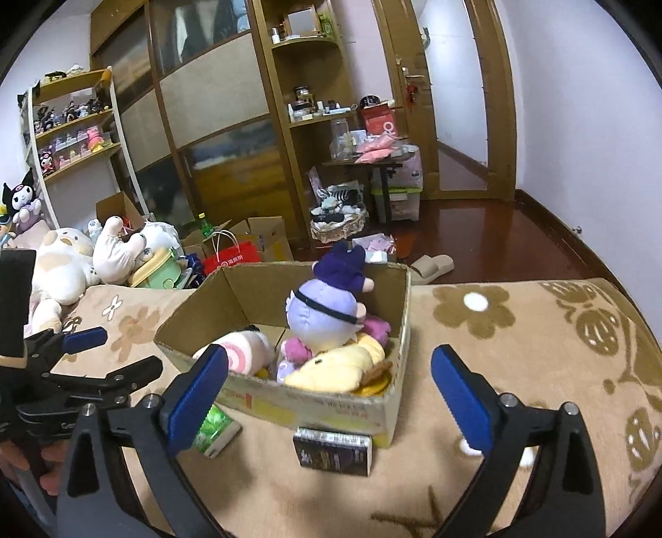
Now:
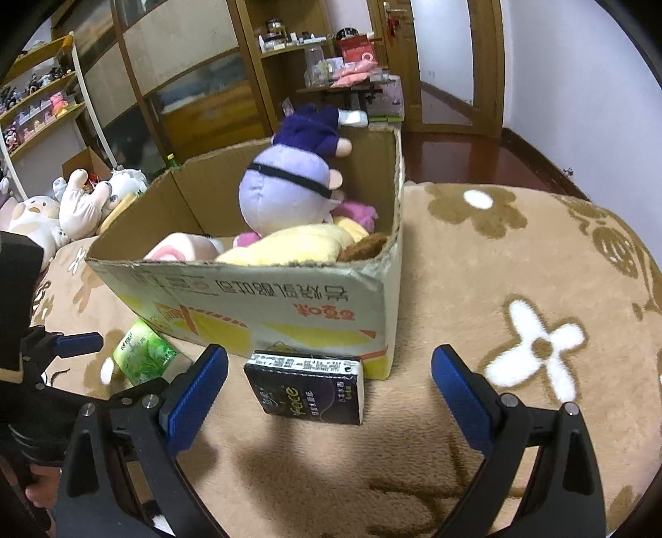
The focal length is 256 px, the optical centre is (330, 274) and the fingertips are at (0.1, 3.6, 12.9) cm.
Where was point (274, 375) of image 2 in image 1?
[314, 444]
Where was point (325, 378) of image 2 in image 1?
[347, 448]
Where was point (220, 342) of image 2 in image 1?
[268, 416]
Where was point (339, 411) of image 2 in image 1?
[354, 467]
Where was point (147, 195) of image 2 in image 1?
[202, 289]
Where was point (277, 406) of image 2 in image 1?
[311, 462]
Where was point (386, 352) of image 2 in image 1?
[387, 434]
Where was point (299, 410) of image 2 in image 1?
[327, 466]
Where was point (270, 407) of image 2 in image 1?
[306, 462]
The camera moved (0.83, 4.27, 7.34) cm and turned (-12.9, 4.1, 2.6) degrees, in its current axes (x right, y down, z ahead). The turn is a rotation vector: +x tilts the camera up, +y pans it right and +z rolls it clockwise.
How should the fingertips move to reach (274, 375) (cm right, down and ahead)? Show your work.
Match in image 1: (314, 444)
Lens distortion: large, but it has little effect on this depth
Corrected for the turn = (314, 444) rotated by (12.9, -4.1, -2.6) degrees = (304, 372)
Parallax in x = 304 - 274 = 30 px
Pixels from centre = 304 - 330 = -26 px
Depth = (focal length · move right - pixels from centre · move ahead) / parallax = (256 · 0.83 - (-26) · 7.34) / 30 = (212.48 - (-190.84)) / 30 = 403.32 / 30 = 13.4 cm
Right of the camera ≈ -3.1 cm
Down from the camera ≈ 5.7 cm
Offset = (right, down, depth) - fingertips = (-3.1, 5.7, 13.4) - (0.1, 3.6, 12.9) = (-3.2, 2.1, 0.5) cm
Is that point where the fingertips would close? no
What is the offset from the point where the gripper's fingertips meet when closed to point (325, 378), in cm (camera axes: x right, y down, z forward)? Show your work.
Match in image 1: (347, 448)
Lens distortion: too large to triangulate
Depth by eye ≈ 11.8 cm
Right of the camera ≈ -0.2 cm
Down from the camera ≈ 5.1 cm
Offset = (right, down, depth) - fingertips = (-0.2, 5.1, 11.8) - (0.1, 3.6, 12.9) = (-0.3, 1.5, -1.1) cm
Is that point where the fingertips would close? maybe
